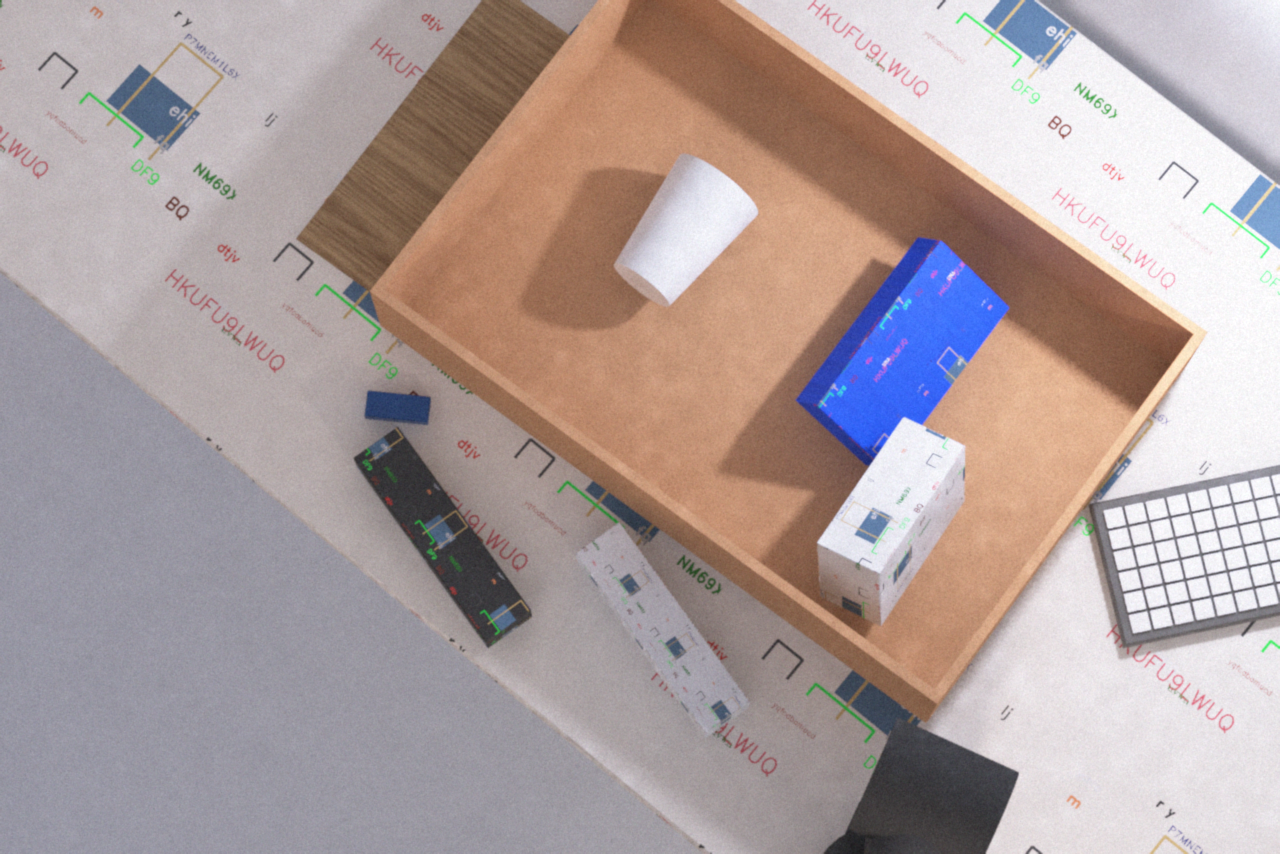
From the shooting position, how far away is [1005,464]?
306.6 centimetres

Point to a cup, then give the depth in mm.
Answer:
(684,229), 3032 mm

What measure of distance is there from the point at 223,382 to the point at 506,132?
343mm

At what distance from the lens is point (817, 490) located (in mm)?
3062

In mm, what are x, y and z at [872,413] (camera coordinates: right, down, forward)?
(202, -12, 3017)

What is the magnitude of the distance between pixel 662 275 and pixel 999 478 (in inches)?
13.74

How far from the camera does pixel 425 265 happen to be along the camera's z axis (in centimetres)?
306.1

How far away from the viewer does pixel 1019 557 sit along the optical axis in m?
3.05

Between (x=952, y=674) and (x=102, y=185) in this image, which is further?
(x=102, y=185)

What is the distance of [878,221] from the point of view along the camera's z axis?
122.65 inches

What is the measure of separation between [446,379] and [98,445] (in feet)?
3.44

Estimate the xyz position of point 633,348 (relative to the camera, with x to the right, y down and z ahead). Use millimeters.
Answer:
(-6, -70, 3091)

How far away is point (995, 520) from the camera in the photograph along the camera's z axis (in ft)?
10.02

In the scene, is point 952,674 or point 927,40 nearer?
point 952,674

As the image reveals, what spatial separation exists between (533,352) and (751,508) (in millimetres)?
240

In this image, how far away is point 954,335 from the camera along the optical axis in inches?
119.77

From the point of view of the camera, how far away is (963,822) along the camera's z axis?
2.66 metres
